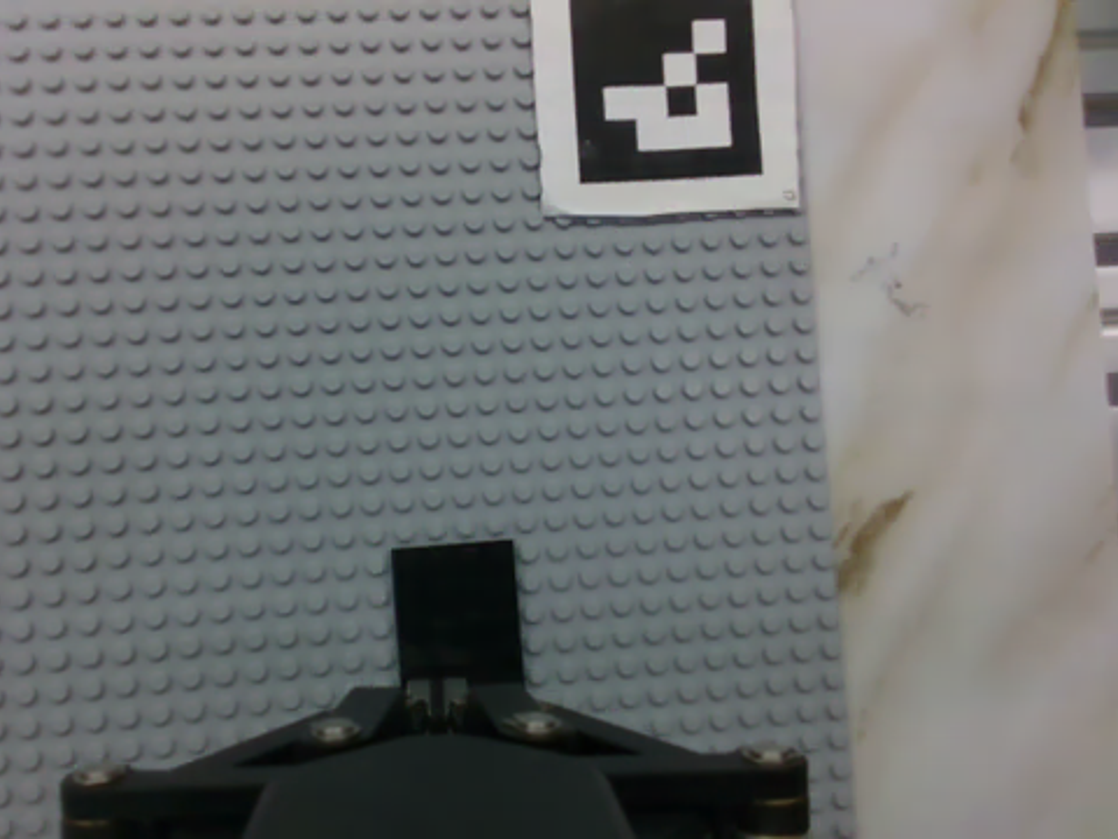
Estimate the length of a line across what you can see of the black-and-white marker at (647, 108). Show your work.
Physical span ≈ 7.1 cm
Opposite edges: (536, 108), (795, 108)
Span in the image = 795 − 536 = 259 px
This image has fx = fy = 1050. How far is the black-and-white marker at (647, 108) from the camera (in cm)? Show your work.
Depth = focal length × physical span ÷ span in the image = 1050 × 7.1 ÷ 259 = 28.8 cm
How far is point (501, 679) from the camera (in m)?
0.27
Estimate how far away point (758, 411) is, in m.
0.28
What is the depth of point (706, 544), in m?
0.28
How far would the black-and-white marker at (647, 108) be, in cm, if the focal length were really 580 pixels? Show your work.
Depth = focal length × physical span ÷ span in the image = 580 × 7.1 ÷ 259 = 15.9 cm
